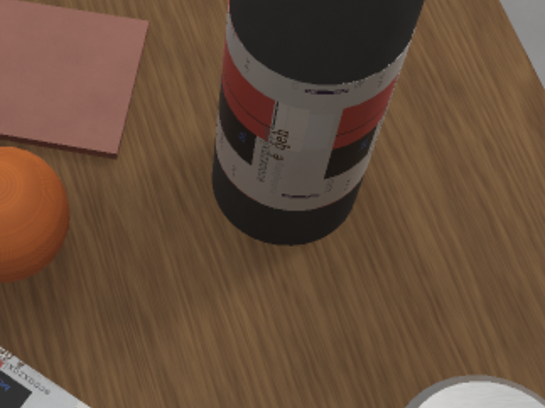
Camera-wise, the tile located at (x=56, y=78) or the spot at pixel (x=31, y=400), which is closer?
the spot at pixel (x=31, y=400)
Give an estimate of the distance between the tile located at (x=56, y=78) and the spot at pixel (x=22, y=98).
Looks like 0.9in.
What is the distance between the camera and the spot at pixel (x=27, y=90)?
Depth: 24.4in.
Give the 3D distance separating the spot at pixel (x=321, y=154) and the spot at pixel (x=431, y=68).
About 6.4in apart.
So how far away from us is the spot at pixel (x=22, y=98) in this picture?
Looks like 24.3in.
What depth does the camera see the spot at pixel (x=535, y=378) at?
22.8in.
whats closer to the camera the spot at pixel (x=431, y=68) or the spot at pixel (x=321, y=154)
The spot at pixel (x=321, y=154) is nearer.
